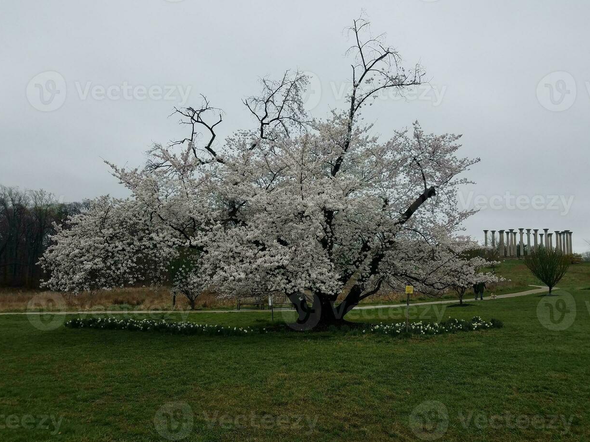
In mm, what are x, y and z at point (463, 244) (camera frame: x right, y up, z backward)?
(6489, -894, -15985)

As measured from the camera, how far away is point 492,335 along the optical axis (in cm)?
1260

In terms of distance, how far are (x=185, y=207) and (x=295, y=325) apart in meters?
5.88

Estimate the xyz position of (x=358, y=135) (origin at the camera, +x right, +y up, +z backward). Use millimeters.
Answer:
(2315, 3106, -15041)

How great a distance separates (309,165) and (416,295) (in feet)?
78.5

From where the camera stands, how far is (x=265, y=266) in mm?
11469

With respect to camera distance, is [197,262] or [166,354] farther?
[197,262]

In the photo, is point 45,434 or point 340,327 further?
point 340,327

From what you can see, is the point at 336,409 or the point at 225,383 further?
the point at 225,383

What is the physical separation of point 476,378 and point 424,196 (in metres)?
7.66

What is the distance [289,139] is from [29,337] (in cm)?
1114

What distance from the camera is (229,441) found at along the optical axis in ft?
18.4

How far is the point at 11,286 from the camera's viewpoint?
45.4m

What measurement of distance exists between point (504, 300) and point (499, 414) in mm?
22732

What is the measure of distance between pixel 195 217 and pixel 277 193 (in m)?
2.92

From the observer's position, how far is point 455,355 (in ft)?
32.8

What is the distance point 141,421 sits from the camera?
6.24 m

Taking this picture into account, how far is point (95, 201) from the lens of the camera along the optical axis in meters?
14.5

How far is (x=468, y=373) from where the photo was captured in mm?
8481

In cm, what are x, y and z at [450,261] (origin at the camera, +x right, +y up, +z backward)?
(581, -151, -1548)

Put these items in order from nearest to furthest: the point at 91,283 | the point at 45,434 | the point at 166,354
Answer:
the point at 45,434 < the point at 166,354 < the point at 91,283

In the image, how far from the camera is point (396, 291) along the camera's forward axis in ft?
52.6

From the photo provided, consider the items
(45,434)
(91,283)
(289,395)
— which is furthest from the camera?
(91,283)
